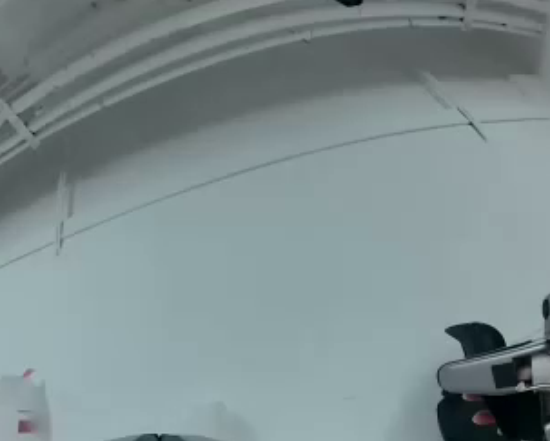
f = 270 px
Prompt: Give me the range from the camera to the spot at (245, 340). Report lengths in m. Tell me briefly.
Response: Somewhere near 0.99 m.

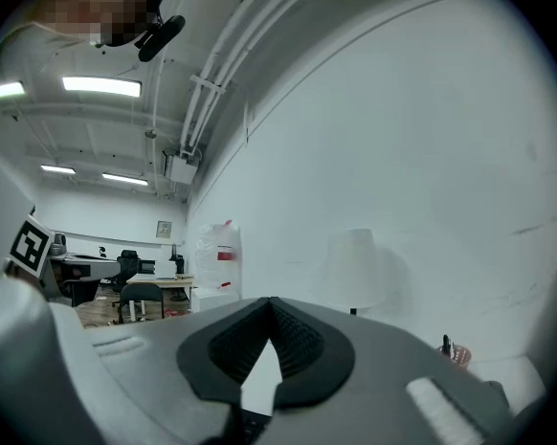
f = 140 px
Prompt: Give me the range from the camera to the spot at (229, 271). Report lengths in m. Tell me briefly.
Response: Somewhere near 0.99 m.

